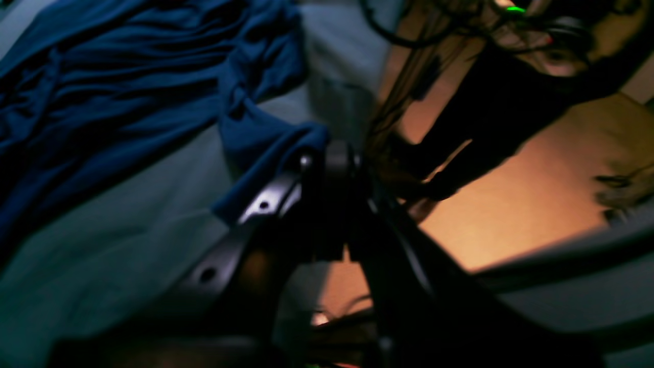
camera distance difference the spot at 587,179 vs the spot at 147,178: 50.8 inches
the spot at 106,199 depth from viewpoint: 10.4 inches
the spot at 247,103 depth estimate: 13.0 inches
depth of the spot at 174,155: 11.8 inches
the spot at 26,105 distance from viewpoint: 11.0 inches
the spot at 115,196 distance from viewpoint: 10.5 inches
